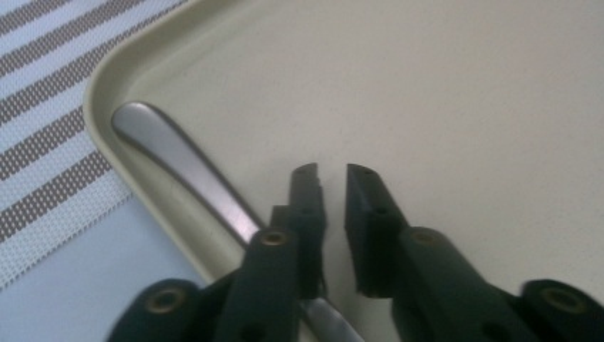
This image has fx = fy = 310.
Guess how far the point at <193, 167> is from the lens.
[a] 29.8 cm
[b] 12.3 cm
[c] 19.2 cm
[b] 12.3 cm
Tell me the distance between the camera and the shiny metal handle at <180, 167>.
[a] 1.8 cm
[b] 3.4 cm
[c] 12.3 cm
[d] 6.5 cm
[c] 12.3 cm
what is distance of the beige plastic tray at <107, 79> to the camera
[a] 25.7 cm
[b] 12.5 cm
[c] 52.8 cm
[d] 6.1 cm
[b] 12.5 cm
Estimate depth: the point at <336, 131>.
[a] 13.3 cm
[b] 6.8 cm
[a] 13.3 cm
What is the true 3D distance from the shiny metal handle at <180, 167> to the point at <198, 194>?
1.4 cm
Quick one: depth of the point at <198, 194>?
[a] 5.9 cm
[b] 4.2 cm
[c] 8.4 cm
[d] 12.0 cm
[d] 12.0 cm
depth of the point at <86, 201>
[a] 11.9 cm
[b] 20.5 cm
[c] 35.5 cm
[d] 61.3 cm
[a] 11.9 cm
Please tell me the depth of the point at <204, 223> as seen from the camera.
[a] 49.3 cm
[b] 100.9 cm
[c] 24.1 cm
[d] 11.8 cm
[d] 11.8 cm
